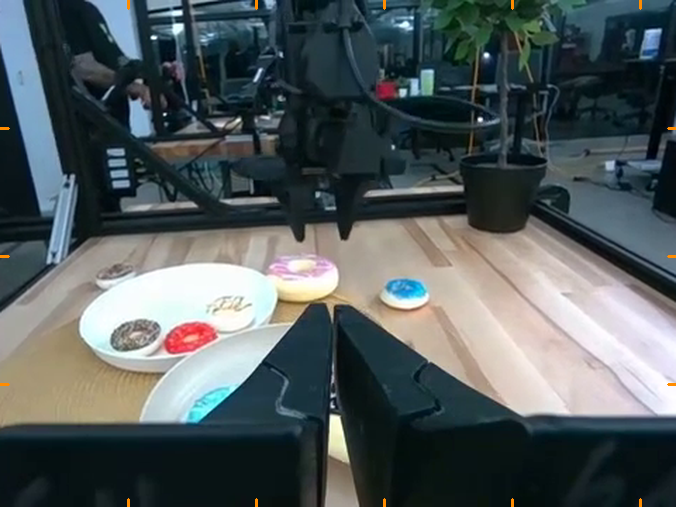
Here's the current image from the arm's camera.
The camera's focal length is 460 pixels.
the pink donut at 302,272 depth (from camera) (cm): 52.5
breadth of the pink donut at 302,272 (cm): 7.4
